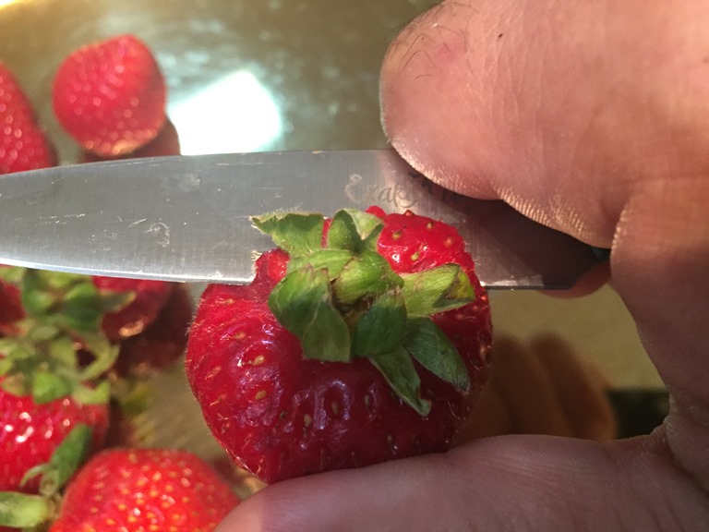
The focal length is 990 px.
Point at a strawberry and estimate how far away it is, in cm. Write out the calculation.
Pixel: (343, 344)
Edges: (202, 411), (476, 281)
Size in pixels = √((476 - 202)² + (411 - 281)²) = 303 px
Real size ≈ 4.4 cm
Depth = focal length × real size / size in pixels = 990 × 4.4 / 303 = 14.4 cm
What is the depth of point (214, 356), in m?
0.147
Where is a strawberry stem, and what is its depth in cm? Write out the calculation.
Pixel: (365, 301)
Edges: (252, 218), (468, 379)
Size in pixels = √((468 - 252)² + (379 - 218)²) = 269 px
Real size ≈ 3.8 cm
Depth = focal length × real size / size in pixels = 990 × 3.8 / 269 = 14.0 cm
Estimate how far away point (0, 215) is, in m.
0.173
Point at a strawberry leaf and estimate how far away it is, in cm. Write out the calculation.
Pixel: (311, 314)
Edges: (287, 274), (339, 360)
Size in pixels = √((339 - 287)² + (360 - 274)²) = 100 px
Real size ≈ 1.3 cm
Depth = focal length × real size / size in pixels = 990 × 1.3 / 100 = 12.9 cm
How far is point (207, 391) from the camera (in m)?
0.147
